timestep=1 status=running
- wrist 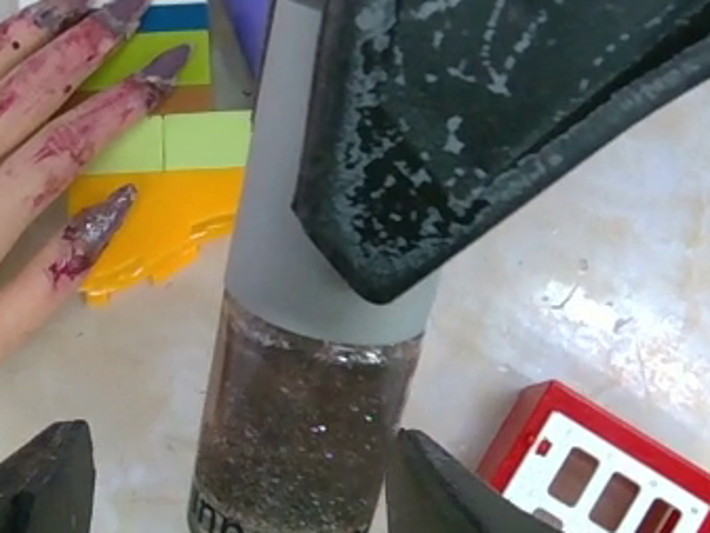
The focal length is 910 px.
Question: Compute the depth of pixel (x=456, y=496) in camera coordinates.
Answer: 4.4 inches.

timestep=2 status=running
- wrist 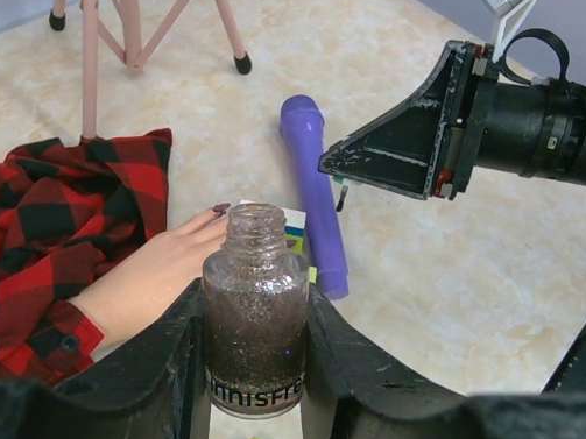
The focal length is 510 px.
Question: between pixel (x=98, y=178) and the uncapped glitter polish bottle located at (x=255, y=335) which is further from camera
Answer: Pixel (x=98, y=178).

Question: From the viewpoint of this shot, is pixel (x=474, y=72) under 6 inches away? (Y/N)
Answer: N.

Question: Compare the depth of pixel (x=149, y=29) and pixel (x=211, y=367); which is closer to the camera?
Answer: Pixel (x=211, y=367).

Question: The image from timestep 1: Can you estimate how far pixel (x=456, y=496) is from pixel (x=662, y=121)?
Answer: 10.5 inches.

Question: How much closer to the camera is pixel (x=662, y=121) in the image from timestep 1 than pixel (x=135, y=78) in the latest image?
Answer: 9.7 inches.

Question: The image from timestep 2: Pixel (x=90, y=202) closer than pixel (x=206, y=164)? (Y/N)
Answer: Y.

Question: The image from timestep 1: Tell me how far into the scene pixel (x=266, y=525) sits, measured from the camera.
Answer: 4.0 inches.

